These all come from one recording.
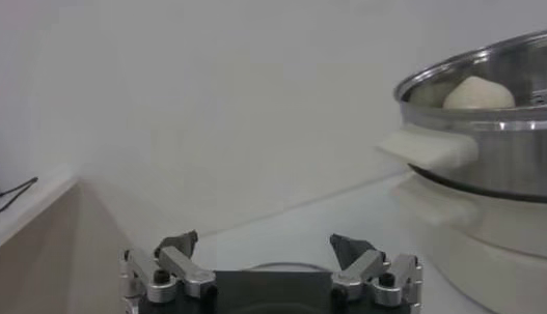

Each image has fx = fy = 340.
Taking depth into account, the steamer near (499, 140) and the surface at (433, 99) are 18 centimeters apart.
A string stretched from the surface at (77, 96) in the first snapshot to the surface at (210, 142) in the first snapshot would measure 25 centimeters.
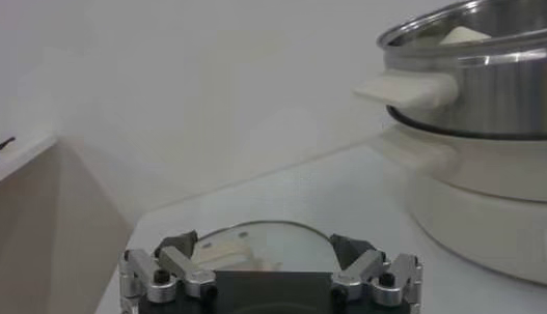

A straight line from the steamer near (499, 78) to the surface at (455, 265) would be 20 centimeters long.
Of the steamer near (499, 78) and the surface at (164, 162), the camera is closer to the steamer near (499, 78).
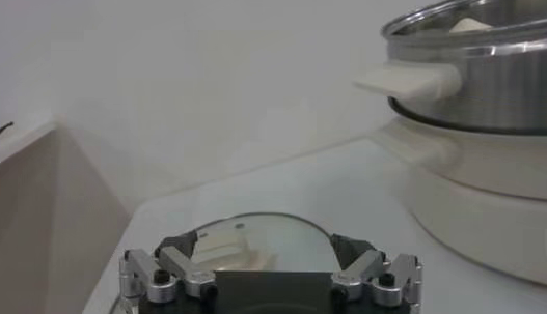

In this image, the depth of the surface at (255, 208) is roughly 54 centimeters.
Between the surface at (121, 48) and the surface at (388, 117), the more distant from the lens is the surface at (388, 117).
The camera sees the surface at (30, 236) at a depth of 68 centimeters.
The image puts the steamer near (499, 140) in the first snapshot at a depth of 27 centimeters.
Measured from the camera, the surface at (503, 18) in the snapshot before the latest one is 42 centimeters away.
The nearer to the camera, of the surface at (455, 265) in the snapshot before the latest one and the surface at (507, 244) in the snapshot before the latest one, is the surface at (507, 244) in the snapshot before the latest one.
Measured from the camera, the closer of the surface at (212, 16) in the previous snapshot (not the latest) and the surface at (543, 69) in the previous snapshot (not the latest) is the surface at (543, 69) in the previous snapshot (not the latest).
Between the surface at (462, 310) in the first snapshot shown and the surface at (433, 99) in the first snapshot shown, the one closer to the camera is the surface at (462, 310) in the first snapshot shown.
